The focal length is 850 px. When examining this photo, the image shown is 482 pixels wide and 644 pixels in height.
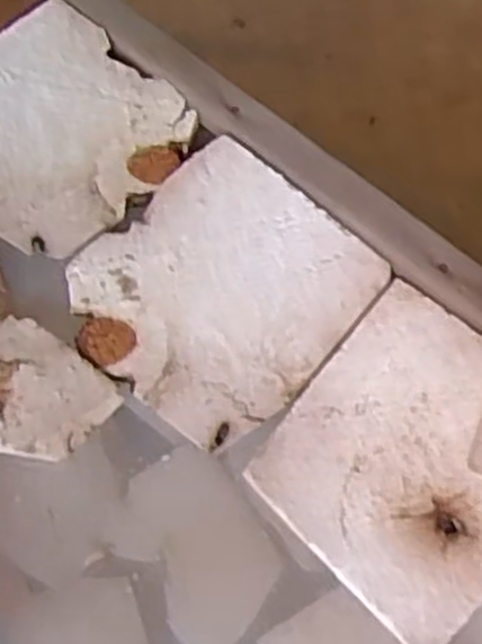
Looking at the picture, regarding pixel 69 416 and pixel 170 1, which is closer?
pixel 69 416

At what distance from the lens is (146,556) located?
37.9 cm

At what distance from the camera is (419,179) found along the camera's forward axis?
0.934 m

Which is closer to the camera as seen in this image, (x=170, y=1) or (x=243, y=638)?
(x=243, y=638)

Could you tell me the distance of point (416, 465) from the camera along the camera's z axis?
0.333 meters

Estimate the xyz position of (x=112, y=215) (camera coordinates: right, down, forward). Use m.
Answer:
(-0.057, -0.047, 0.372)

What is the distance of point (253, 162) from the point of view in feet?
1.223

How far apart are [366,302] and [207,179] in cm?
8.8

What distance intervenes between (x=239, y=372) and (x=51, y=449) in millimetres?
81

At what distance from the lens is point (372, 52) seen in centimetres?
105.2

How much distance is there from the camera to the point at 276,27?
1.051 metres

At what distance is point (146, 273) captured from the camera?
36.2 cm

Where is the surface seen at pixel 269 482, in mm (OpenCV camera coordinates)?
(11, 62, 335)

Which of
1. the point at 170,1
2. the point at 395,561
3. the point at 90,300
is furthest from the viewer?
the point at 170,1

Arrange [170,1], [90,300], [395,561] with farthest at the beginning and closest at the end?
[170,1] → [90,300] → [395,561]

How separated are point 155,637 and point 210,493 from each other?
63 mm

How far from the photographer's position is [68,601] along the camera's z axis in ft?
1.236

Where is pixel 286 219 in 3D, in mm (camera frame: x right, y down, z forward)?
(20, -45, 365)

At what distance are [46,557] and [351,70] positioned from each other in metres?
0.811

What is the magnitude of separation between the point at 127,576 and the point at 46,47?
0.245 meters

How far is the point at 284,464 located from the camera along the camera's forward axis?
1.105 feet

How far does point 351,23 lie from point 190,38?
0.214 metres
